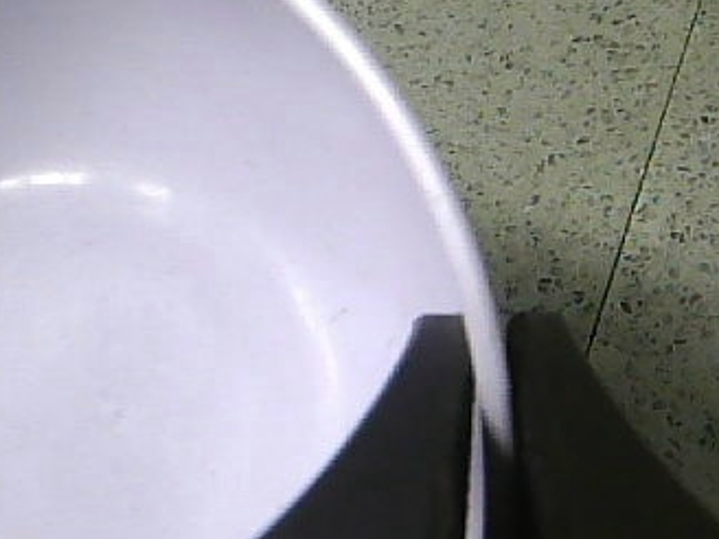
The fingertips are 16.4 centimetres off the floor.
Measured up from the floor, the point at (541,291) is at 0.0 centimetres.
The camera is 28.4 centimetres above the floor.
